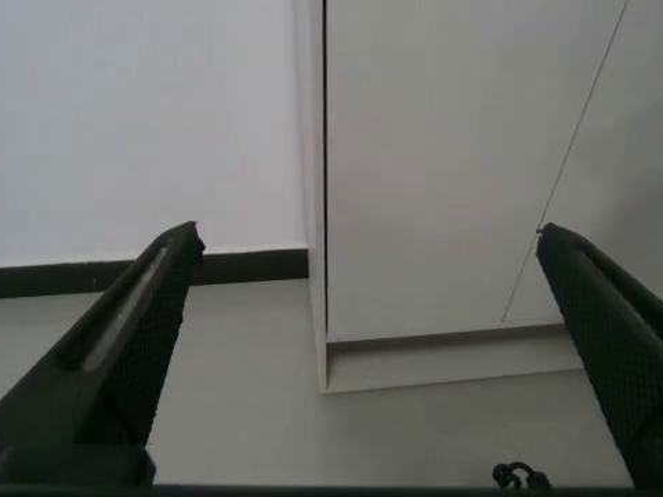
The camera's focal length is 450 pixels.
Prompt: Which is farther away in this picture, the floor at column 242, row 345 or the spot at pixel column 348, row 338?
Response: the floor at column 242, row 345

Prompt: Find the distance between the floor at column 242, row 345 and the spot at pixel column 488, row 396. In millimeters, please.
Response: Straight line: 385 mm.

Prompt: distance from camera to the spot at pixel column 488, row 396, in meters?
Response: About 0.665 m.

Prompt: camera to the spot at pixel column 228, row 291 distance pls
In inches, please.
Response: About 30.7 in from the camera.

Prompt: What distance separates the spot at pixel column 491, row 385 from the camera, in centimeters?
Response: Roughly 67.6 cm.

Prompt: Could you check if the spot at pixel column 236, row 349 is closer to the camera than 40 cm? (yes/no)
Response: no

